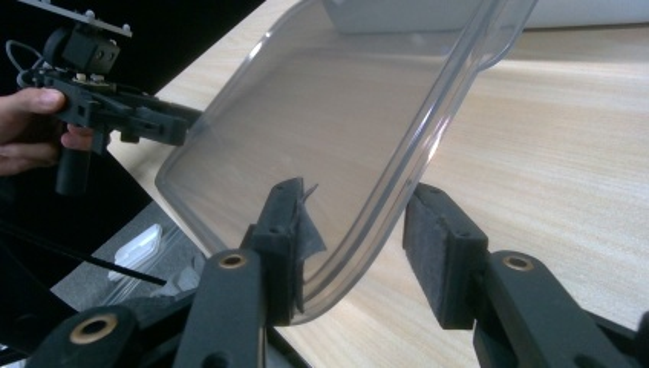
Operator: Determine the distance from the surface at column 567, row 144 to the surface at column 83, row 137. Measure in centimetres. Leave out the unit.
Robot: 37.2
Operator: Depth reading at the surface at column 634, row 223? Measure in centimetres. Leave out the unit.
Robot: 13.6
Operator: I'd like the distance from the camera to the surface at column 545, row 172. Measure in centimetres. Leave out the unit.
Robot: 16.5
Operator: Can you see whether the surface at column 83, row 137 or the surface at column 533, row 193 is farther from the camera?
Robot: surface at column 83, row 137
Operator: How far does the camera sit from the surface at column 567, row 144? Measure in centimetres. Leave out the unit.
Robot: 16.9
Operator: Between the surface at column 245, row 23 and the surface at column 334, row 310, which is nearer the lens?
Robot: surface at column 334, row 310
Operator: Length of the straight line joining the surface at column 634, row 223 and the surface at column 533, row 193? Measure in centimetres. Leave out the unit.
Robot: 3.8
